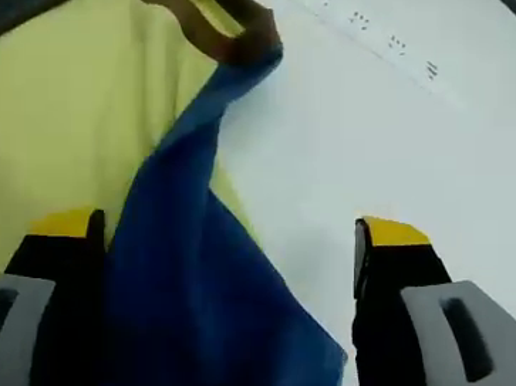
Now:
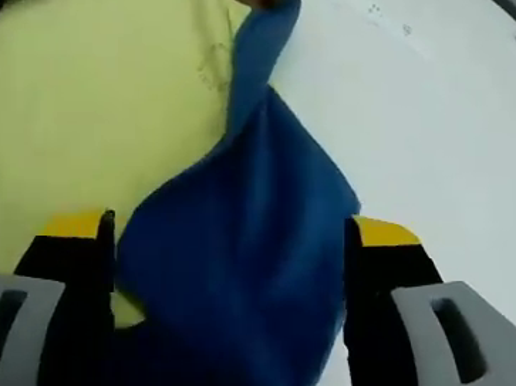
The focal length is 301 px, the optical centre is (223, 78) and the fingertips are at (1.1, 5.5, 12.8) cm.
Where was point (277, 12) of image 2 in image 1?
[249, 72]
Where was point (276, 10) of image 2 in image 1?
[248, 70]
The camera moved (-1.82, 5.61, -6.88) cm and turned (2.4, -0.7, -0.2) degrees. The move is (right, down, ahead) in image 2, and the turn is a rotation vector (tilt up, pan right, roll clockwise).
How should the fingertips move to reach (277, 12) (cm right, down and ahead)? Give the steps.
In image 1: (249, 72)
Lens distortion: small
With the camera's turn undone = (249, 72) rotated by (-2.4, 0.7, 0.2) degrees = (253, 85)
Shift in y = 85 − 12 = 73 px
Pixels from centre = 85 − 78 = 7 px
Depth = (focal length × move down − pixels from centre × move ahead) / shift = (301 × 5.61 − 7 × (-6.88)) / 73 = (1688.61 − (-48.16)) / 73 = 1736.77 / 73 = 23.8 cm
Right of the camera ≈ 4.4 cm
Down from the camera ≈ -5.4 cm
From the fingertips = (right, down, depth) − fingertips = (4.4, -5.4, 23.8) − (1.1, 5.5, 12.8) = (3.3, -10.9, 11.0) cm
Between the fingers? no
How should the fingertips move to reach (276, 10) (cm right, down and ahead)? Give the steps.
In image 1: (248, 70)
Lens distortion: small
With the camera's turn undone = (248, 70) rotated by (-2.4, 0.7, 0.2) degrees = (252, 83)
Shift in y = 83 − 10 = 73 px
Pixels from centre = 83 − 78 = 5 px
Depth = (focal length × move down − pixels from centre × move ahead) / shift = (301 × 5.61 − 5 × (-6.88)) / 73 = (1688.61 − (-34.4)) / 73 = 1723.01 / 73 = 23.6 cm
Right of the camera ≈ 4.3 cm
Down from the camera ≈ -5.5 cm
From the fingertips = (right, down, depth) − fingertips = (4.3, -5.5, 23.6) − (1.1, 5.5, 12.8) = (3.2, -11.0, 10.8) cm
Between the fingers? no
